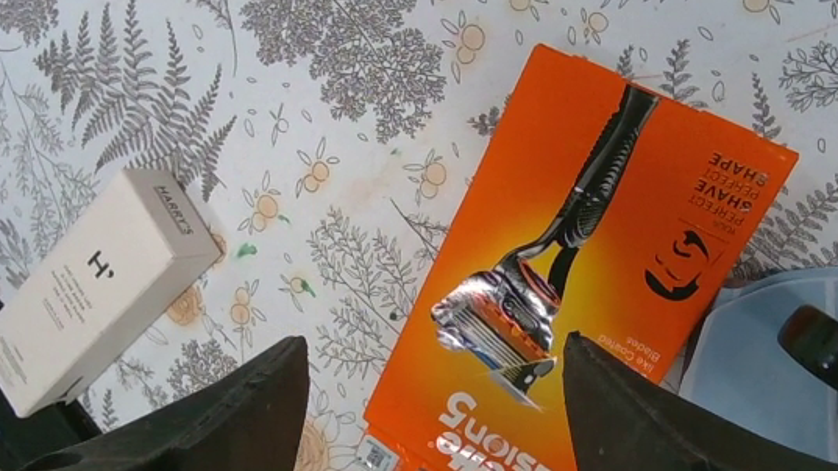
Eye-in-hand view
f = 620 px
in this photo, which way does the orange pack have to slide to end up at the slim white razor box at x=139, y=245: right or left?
left

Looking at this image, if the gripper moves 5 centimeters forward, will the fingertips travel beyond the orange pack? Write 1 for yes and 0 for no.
0

